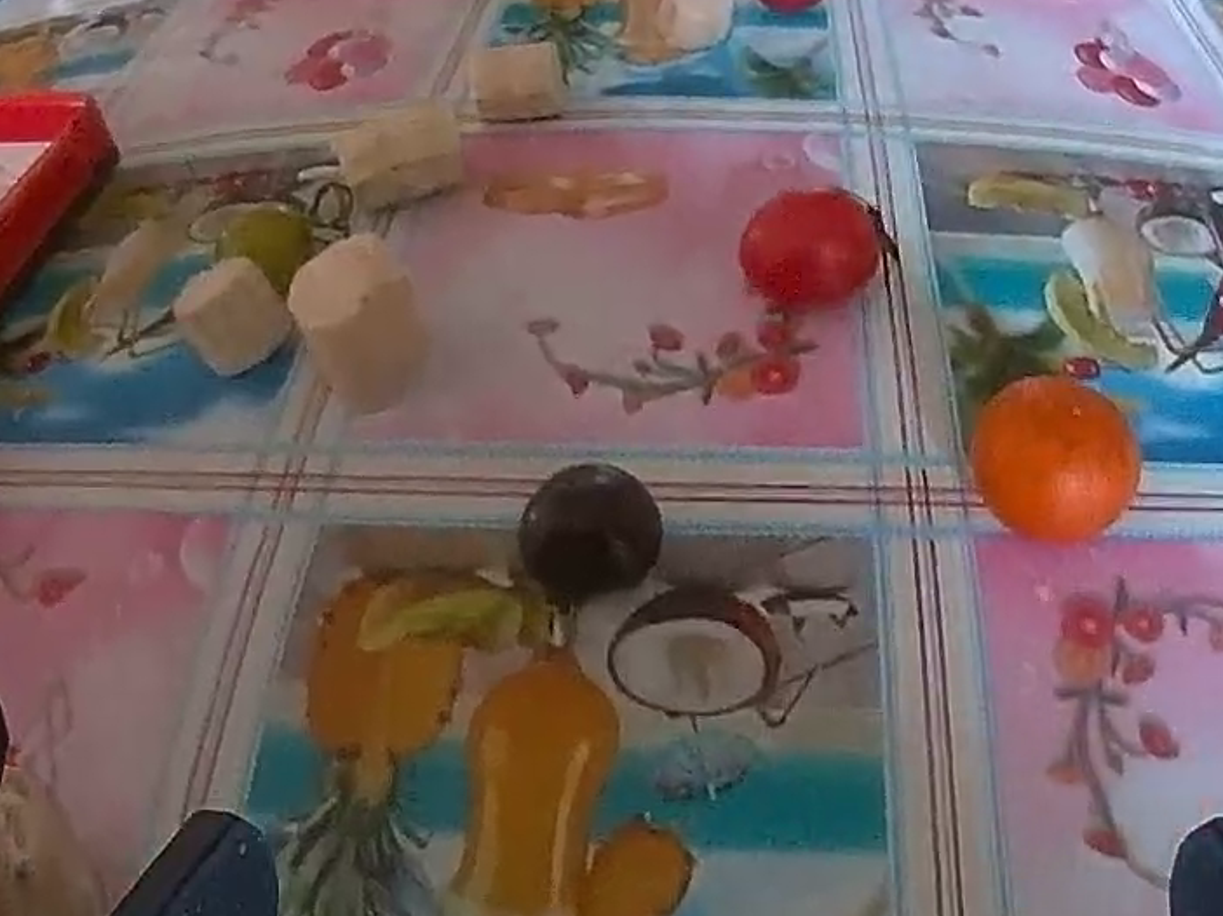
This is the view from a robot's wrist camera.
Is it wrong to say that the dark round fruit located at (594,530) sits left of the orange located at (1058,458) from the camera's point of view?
No
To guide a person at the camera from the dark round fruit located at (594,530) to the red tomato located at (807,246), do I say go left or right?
Right
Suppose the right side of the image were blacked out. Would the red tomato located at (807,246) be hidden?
Yes
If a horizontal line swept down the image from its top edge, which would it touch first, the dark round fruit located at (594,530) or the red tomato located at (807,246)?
The red tomato
